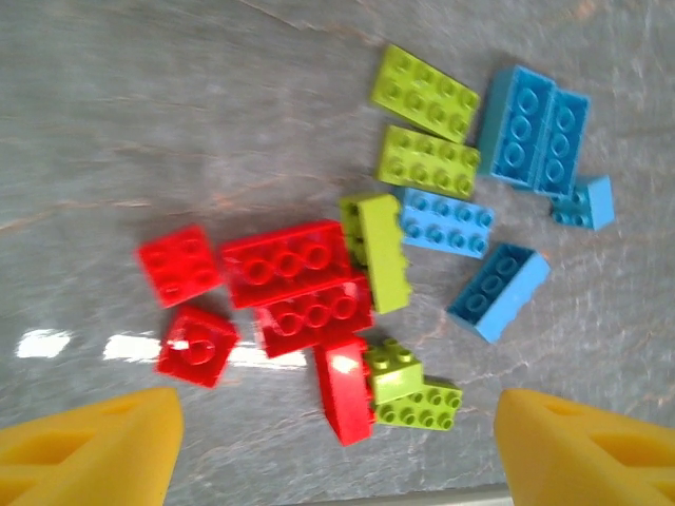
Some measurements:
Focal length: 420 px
The blue brick seen at (514,271) measures 3.6 centimetres across.
Tip to tip, the blue brick seen at (514,271) measures about 6.5 centimetres.
The width across the red lego seen at (179,266) works out to 3.1 centimetres.
